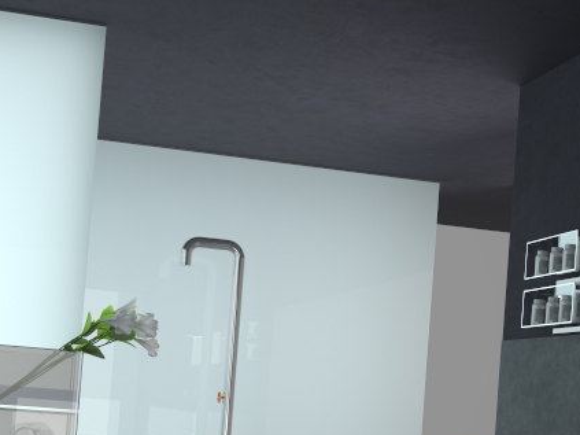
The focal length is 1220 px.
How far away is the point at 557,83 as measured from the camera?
8.75 metres

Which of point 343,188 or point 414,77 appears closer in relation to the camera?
point 414,77

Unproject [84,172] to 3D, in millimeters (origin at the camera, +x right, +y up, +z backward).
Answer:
(-1415, 304, -8487)

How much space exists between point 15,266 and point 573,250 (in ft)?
12.2

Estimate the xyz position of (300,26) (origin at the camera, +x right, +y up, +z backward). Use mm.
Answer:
(75, 1264, -8366)

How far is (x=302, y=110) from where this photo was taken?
10625 mm

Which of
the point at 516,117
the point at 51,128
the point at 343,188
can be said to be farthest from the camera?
the point at 343,188

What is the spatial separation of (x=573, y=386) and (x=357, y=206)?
5413 mm

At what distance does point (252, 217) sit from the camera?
1269 centimetres

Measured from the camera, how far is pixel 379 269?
12953mm

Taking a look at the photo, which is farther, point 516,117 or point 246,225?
point 246,225

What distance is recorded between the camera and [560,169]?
335 inches

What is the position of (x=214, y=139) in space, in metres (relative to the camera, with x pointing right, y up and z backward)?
(-0.73, 0.75, -12.05)

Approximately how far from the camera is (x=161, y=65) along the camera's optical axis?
31.4ft

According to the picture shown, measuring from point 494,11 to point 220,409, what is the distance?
595cm

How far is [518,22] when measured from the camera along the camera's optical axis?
7922 mm

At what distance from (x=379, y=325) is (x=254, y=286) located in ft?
4.64

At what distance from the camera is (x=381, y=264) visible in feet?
42.6

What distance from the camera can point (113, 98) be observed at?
1074 cm

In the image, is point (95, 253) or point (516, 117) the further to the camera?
point (95, 253)

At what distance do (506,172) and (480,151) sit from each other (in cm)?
94

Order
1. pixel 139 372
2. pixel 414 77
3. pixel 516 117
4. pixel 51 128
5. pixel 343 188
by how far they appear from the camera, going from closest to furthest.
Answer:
pixel 51 128 < pixel 414 77 < pixel 516 117 < pixel 139 372 < pixel 343 188

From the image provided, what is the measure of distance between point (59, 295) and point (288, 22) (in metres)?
2.40
